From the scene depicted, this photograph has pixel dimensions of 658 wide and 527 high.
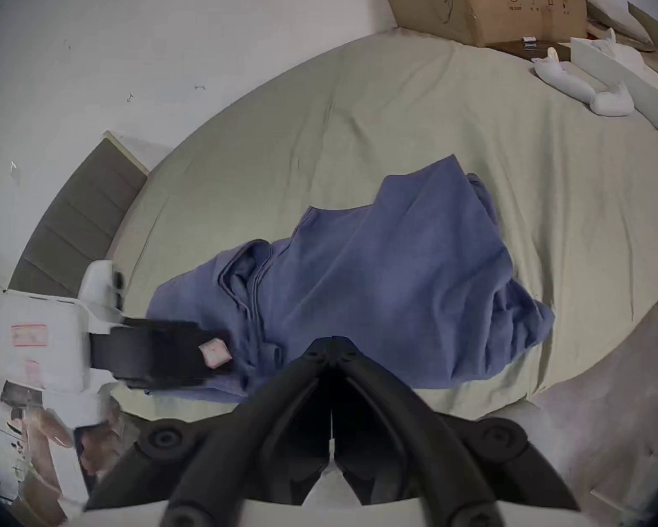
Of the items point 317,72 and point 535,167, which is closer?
point 535,167

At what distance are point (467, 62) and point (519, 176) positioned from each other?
352mm

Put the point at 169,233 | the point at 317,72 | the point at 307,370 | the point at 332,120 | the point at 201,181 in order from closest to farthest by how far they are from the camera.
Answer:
the point at 307,370 < the point at 332,120 < the point at 169,233 < the point at 201,181 < the point at 317,72

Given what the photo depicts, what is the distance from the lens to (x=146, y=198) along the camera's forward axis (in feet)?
2.405

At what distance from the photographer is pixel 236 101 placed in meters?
0.859

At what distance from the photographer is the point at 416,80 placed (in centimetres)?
33.1

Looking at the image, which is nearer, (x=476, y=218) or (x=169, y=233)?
(x=476, y=218)

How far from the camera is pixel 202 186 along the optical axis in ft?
1.536

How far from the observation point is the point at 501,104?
227mm

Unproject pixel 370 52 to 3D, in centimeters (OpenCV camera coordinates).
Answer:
(12.7, -62.2, 52.0)

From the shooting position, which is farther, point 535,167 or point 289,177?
point 289,177

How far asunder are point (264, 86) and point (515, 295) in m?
1.078

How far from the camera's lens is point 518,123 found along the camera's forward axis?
201 mm

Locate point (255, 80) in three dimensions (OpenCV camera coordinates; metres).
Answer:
(-0.332, -0.811, 0.828)

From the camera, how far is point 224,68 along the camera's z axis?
0.751 meters

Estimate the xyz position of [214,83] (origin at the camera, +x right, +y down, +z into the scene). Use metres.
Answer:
(-0.526, -0.803, 0.795)

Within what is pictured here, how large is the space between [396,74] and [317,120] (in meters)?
0.201

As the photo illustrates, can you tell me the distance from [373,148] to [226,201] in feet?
0.839

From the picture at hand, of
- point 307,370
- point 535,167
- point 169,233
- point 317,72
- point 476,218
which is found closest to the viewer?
point 307,370

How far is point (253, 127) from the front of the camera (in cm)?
51.6

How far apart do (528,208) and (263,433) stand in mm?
239

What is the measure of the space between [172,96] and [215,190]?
900 millimetres

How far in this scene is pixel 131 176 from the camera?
93.7cm
